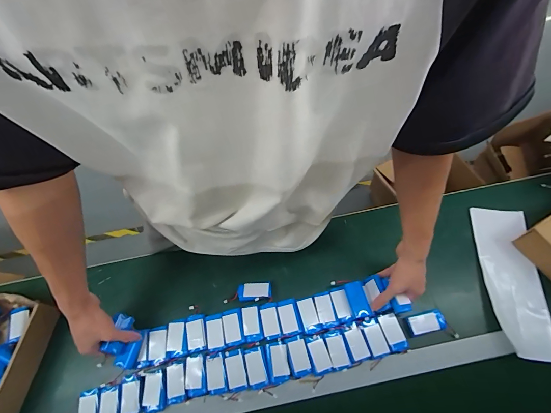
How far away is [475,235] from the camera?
25.64 inches

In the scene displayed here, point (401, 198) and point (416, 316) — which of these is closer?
point (401, 198)

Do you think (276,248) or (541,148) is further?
(541,148)

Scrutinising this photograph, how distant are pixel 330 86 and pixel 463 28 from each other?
0.338 feet

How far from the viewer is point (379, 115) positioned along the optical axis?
0.996 feet

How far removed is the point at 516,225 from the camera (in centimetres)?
65.3

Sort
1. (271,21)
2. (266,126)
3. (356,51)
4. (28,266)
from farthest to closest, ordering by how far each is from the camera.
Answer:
(28,266) → (266,126) → (356,51) → (271,21)

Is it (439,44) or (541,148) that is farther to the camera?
(541,148)

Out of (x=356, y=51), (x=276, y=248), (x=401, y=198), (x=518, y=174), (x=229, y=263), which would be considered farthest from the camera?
(x=518, y=174)

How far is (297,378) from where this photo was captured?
0.544 meters

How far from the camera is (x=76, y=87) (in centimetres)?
21.9

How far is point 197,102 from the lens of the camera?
23.7cm

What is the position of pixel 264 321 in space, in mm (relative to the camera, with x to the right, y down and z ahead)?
(-21, 222, 588)

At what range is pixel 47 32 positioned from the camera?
0.594 ft

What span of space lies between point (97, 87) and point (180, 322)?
496mm

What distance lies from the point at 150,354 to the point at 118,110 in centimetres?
49.8

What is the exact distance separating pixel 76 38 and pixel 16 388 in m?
0.651

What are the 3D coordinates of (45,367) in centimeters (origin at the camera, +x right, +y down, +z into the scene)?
(-44.8, 31.4, 59.0)

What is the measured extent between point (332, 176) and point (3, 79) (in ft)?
1.050

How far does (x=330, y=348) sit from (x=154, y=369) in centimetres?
32.7

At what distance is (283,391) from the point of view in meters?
0.527

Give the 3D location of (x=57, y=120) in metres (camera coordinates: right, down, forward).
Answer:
(-0.193, -0.077, 0.269)

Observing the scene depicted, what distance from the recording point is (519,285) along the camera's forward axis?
0.596 m
